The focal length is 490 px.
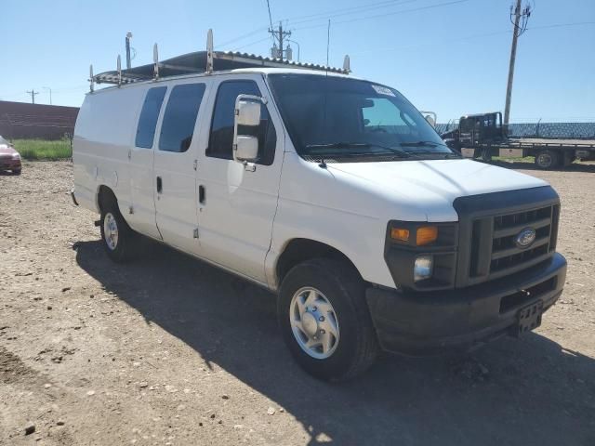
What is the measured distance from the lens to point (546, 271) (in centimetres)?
353

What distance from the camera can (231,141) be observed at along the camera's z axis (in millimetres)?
4117

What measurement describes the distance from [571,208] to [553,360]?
8.13 metres

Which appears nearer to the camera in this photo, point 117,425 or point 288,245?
point 117,425

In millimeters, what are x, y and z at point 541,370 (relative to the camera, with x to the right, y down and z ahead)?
(1922, 1161, 3824)

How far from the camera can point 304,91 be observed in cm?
397

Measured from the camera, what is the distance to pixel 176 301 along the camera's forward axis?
513cm

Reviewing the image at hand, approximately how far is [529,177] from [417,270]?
5.13ft

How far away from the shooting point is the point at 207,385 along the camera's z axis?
3.52 m

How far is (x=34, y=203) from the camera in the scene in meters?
10.6

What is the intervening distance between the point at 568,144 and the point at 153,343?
22.3 meters

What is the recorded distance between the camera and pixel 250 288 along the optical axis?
5523mm

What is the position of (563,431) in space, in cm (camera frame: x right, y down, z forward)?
(169, 132, 308)

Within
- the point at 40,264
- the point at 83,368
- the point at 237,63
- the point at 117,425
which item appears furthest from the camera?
the point at 40,264

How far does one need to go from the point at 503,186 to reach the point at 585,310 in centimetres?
246

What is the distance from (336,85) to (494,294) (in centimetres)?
222

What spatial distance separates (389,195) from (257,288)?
2.91 metres

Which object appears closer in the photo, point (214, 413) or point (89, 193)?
point (214, 413)

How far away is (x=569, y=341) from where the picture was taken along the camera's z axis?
4.30m

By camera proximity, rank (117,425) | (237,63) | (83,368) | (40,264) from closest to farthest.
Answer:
(117,425), (83,368), (237,63), (40,264)

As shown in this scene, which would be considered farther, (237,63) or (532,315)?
(237,63)

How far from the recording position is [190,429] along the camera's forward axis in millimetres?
3014

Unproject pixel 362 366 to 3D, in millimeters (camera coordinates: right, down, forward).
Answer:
(446, 991, 3350)
